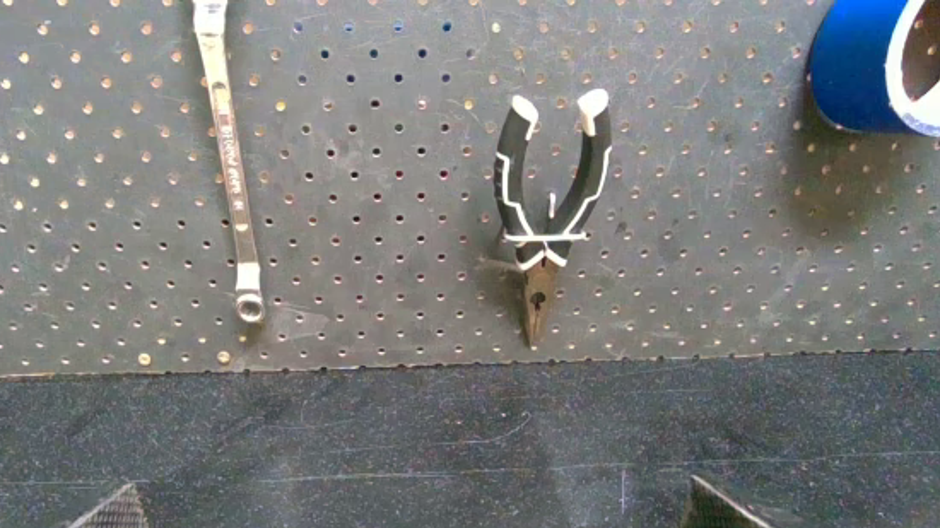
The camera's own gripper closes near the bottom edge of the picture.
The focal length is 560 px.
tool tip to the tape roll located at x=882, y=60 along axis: 23.1 cm.
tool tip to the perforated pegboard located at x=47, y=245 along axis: 22.9 cm.
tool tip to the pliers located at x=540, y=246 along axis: 22.9 cm.
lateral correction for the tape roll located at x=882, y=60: Right: 21.6 cm.
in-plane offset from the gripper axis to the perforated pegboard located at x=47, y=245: Left: 22.7 cm, then down: 3.9 cm.
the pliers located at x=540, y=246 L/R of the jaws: Right.
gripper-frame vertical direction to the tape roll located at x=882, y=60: Up.
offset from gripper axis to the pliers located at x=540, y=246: Right: 6.5 cm, then down: 3.4 cm.
